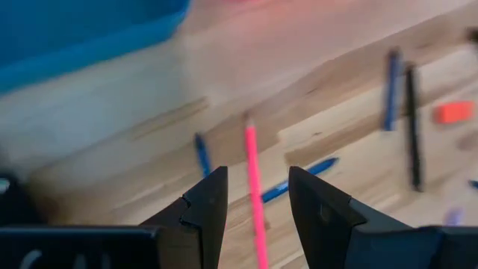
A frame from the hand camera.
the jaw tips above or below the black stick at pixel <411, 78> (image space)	Below.
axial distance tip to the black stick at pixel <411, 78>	17 cm.
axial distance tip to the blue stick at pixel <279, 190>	11 cm.
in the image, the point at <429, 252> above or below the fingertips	Below.
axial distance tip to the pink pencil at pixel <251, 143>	11 cm.
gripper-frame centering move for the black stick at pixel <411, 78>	17 cm right, 3 cm up.
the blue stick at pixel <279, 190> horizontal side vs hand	Right.
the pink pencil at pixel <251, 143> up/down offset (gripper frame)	3 cm down.
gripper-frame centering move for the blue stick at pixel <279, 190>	3 cm right, 7 cm down.
